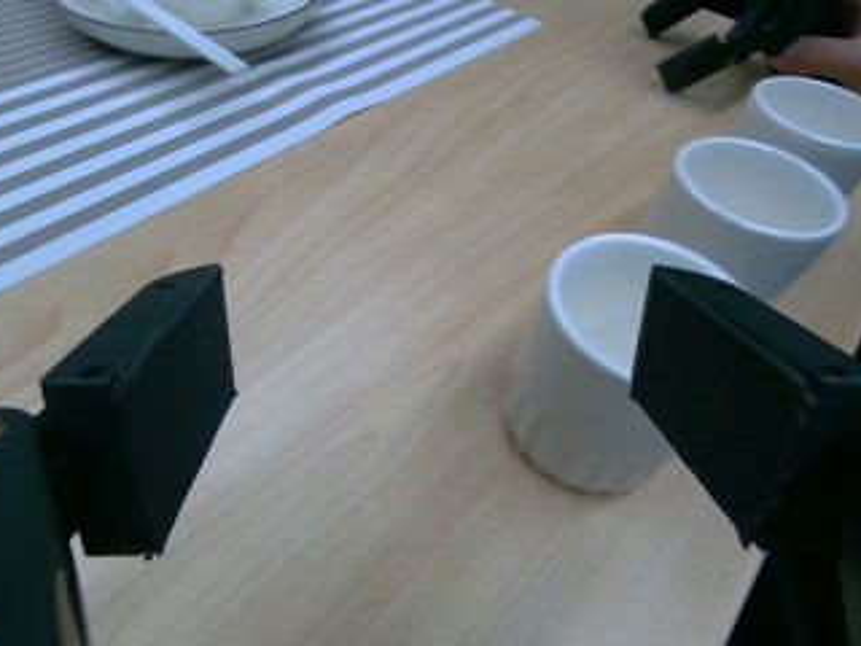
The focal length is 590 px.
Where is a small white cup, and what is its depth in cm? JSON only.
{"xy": [760, 235], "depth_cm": 20.2}
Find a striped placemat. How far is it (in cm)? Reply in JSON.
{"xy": [22, 138], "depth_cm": 30.9}
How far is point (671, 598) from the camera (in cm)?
18.6
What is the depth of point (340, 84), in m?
0.37
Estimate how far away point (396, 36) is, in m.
0.43
